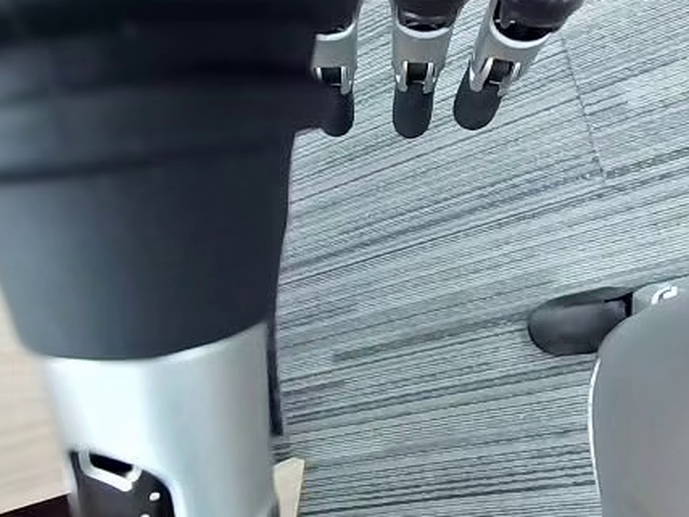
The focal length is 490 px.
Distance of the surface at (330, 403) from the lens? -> 0.66 meters
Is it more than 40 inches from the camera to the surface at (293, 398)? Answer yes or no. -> no
